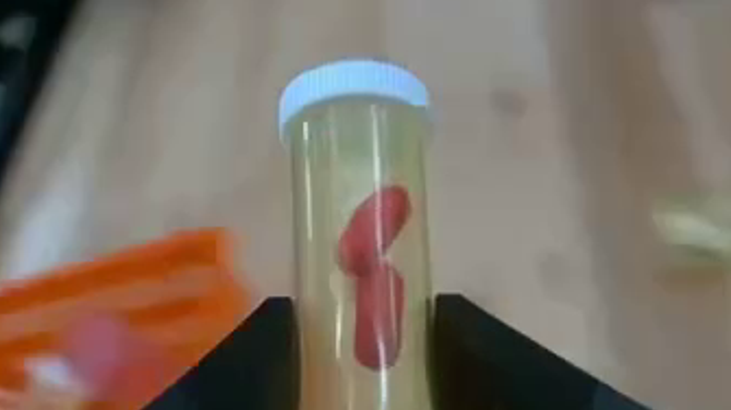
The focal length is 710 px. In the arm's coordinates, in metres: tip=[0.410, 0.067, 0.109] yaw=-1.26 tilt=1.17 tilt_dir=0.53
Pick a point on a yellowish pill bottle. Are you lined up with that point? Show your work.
Yellowish pill bottle: at (363, 299)
Going straight down, the gripper lands at: (373, 331)
Error right in the picture ≈ 0.004 m
Error up in the picture ≈ -0.003 m
Picture right, in the arm's axes = (cos(yaw), sin(yaw)) = (cos(-1.26), sin(-1.26)) = (0.306, -0.952)
Picture up, in the arm's axes = (-sin(yaw), cos(yaw)) = (0.952, 0.306)
Move = error right × picture right + error up × picture up = 0.004 × (0.306, -0.952) + (-0.003) × (0.952, 0.306) = (-0.002, -0.005) m
Goal = tip + move = (0.410, 0.067) + (-0.002, -0.005) = (0.408, 0.062) m
Length of the move = √((-0.002)² + (-0.005)²) = 0.005 m
Lined up (within 0.02 m)? 0.005 < 0.02, so yes
